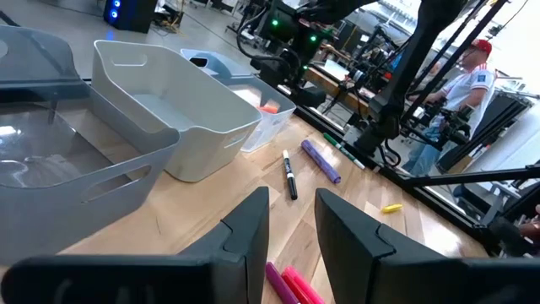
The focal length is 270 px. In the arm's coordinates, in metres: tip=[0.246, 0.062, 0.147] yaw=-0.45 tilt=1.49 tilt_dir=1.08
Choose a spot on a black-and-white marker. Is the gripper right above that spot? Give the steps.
Black-and-white marker: at (288, 176)
Spot straight below the gripper: below the image
Error right in the image ~ 0.092 m
Error up in the image ~ 0.306 m
Image right, in the arm's axes = (cos(yaw), sin(yaw)) = (cos(-0.45), sin(-0.45)) = (0.900, -0.435)
Image up, in the arm's axes = (-sin(yaw), cos(yaw)) = (0.435, 0.900)
Move = error right * image right + error up * image up = 0.092 * (0.900, -0.435) + 0.306 * (0.435, 0.900) = (0.216, 0.235) m
Goal = tip + move = (0.246, 0.062) + (0.216, 0.235) = (0.462, 0.297) m
Length of the move = sqrt(0.216**2 + 0.235**2) = 0.319 m
Lined up (within 0.02 m)? 0.319 >= 0.02, so no
